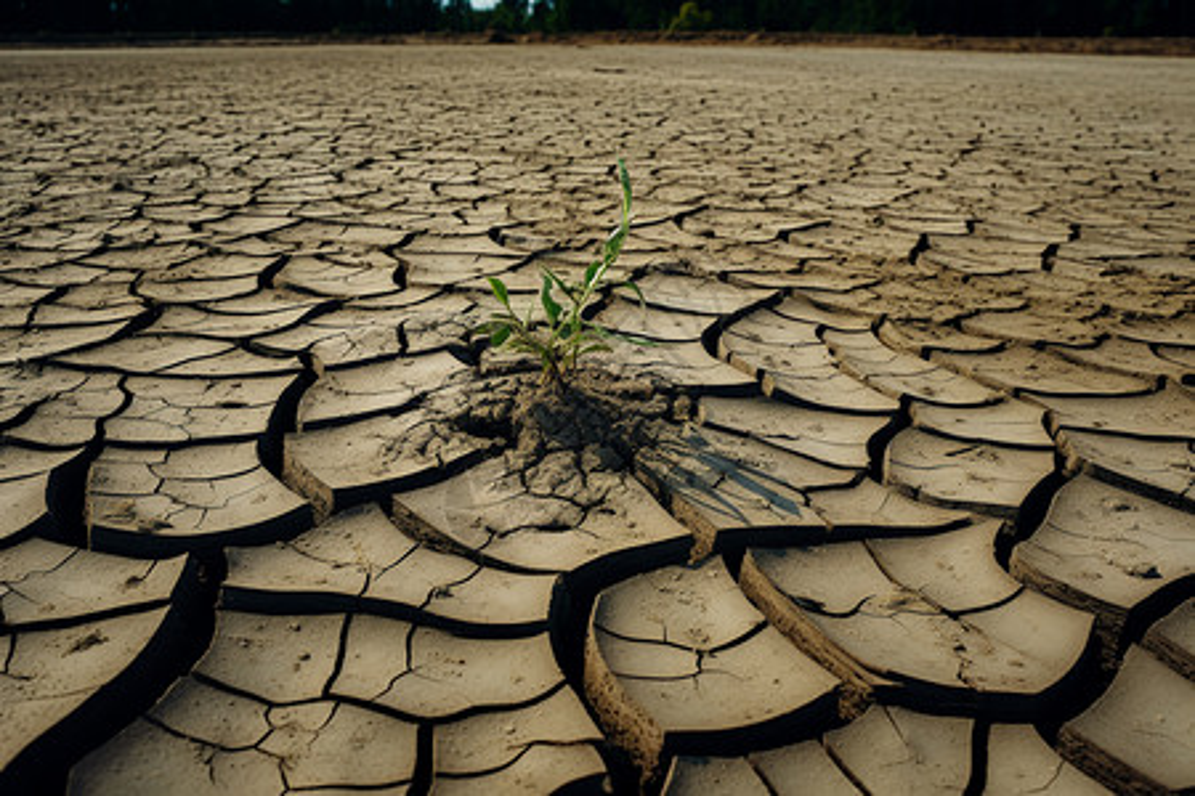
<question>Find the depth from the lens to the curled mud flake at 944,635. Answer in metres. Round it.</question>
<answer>0.70</answer>
